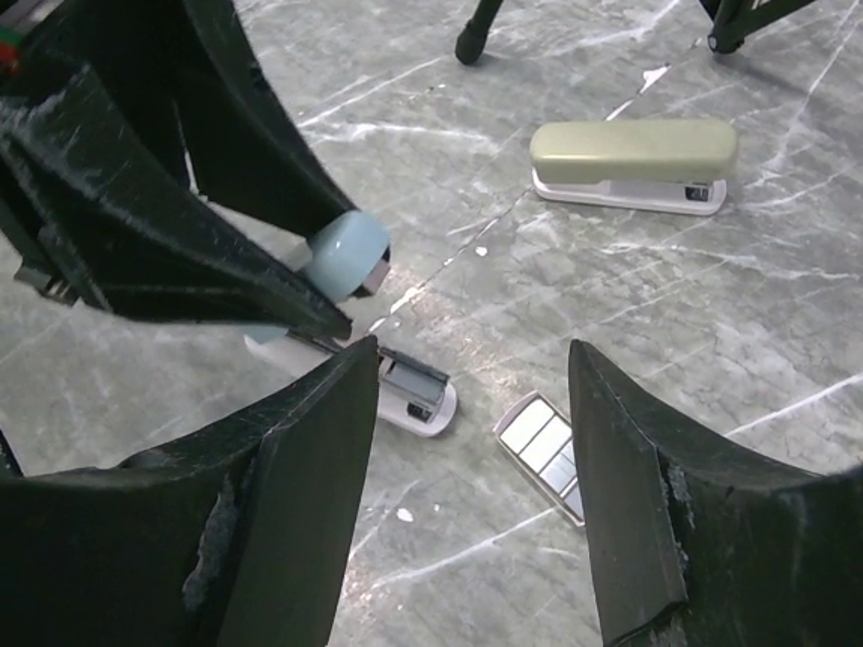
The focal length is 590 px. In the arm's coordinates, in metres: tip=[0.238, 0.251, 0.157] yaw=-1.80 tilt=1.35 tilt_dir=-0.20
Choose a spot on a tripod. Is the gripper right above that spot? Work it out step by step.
Tripod: pixel (732, 11)
Where the gripper would land: (521, 461)
Error right in the image ≈ 0.129 m
Error up in the image ≈ 0.242 m
Image right, in the arm's axes = (cos(yaw), sin(yaw)) = (cos(-1.80), sin(-1.80)) = (-0.227, -0.974)
Image up, in the arm's axes = (-sin(yaw), cos(yaw)) = (0.974, -0.227)
Move = error right * image right + error up * image up = 0.129 * (-0.227, -0.974) + 0.242 * (0.974, -0.227) = (0.206, -0.181) m
Goal = tip + move = (0.238, 0.251) + (0.206, -0.181) = (0.444, 0.070) m
Length of the move = sqrt(0.206^2 + (-0.181)^2) = 0.274 m
Lined up (within 0.02 m)? 0.274 >= 0.02, so no
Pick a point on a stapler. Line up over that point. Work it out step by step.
Stapler: pixel (669, 166)
Where the gripper would land: (521, 461)
Error right in the image ≈ 0.079 m
Error up in the image ≈ 0.133 m
Image right, in the arm's axes = (cos(yaw), sin(yaw)) = (cos(-1.80), sin(-1.80)) = (-0.227, -0.974)
Image up, in the arm's axes = (-sin(yaw), cos(yaw)) = (0.974, -0.227)
Move = error right * image right + error up * image up = 0.079 * (-0.227, -0.974) + 0.133 * (0.974, -0.227) = (0.112, -0.107) m
Goal = tip + move = (0.238, 0.251) + (0.112, -0.107) = (0.350, 0.144) m
Length of the move = sqrt(0.112^2 + (-0.107)^2) = 0.155 m
Lined up already (within 0.02 m)? 0.155 >= 0.02, so no
